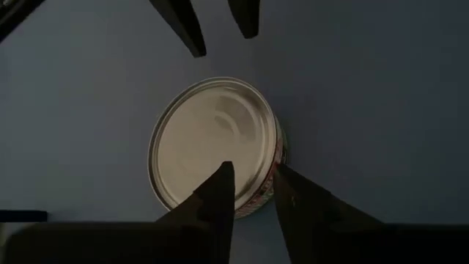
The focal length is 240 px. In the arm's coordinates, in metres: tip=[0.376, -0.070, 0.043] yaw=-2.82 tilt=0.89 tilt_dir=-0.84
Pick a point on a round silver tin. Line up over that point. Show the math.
Round silver tin: at (217, 127)
Going straight down, the gripper lands at: (266, 181)
Gap right in the image ≈ -0.026 m
Gap up in the image ≈ 0.033 m
Image right, in the arm's axes = (cos(yaw), sin(yaw)) = (cos(-2.82), sin(-2.82)) = (-0.949, -0.316)
Image up, in the arm's axes = (-sin(yaw), cos(yaw)) = (0.316, -0.949)
Move = gap right × image right + gap up × image up = -0.026 × (-0.949, -0.316) + 0.033 × (0.316, -0.949) = (0.035, -0.023) m
Target = tip + move = (0.376, -0.070) + (0.035, -0.023) = (0.411, -0.093) m
Distance to move = √(0.035² + (-0.023)²) = 0.042 m
Lined up before the move (within 0.02 m)? 0.042 ≥ 0.02, so no
